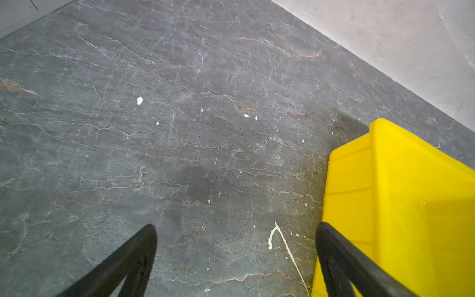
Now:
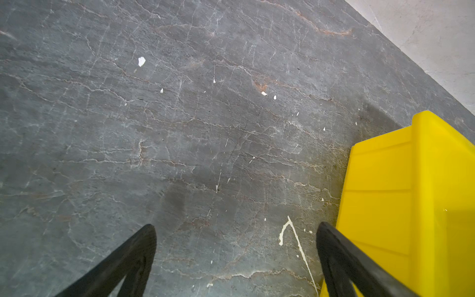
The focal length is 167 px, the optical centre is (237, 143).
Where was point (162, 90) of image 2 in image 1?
[157, 123]
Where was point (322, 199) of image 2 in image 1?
[305, 204]
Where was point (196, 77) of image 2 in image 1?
[186, 109]
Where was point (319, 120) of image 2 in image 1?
[297, 133]
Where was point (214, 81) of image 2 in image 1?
[202, 110]
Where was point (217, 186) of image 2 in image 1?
[209, 201]
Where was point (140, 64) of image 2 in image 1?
[139, 103]
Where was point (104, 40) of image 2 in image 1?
[108, 87]
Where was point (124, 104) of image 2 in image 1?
[126, 138]
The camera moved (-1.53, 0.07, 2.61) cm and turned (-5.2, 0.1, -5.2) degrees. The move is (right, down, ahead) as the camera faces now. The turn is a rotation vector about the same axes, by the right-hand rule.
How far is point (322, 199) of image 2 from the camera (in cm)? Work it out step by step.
Same point in image 1: (305, 204)
Lens distortion: small
Corrected for the turn = (305, 204) rotated by (5.2, -0.1, 5.2) degrees = (298, 193)
Shift in x = 298 - 322 = -24 px
Pixels from centre = 298 - 237 = 61 px
Depth = (focal length · move right - pixels from centre · move ahead) / shift = (167 · (-1.53) - 61 · 2.61) / (-24) = (-255.51 - 159.21) / (-24) = -414.72 / (-24) = 17.3 cm
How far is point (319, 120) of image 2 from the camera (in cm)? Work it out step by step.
Same point in image 1: (297, 133)
Lens distortion: small
Corrected for the turn = (297, 133) rotated by (5.2, -0.1, 5.2) degrees = (299, 123)
Shift in x = 299 - 319 = -20 px
Pixels from centre = 299 - 237 = 62 px
Depth = (focal length · move right - pixels from centre · move ahead) / shift = (167 · (-1.53) - 62 · 2.61) / (-20) = (-255.51 - 161.82) / (-20) = -417.33 / (-20) = 20.9 cm
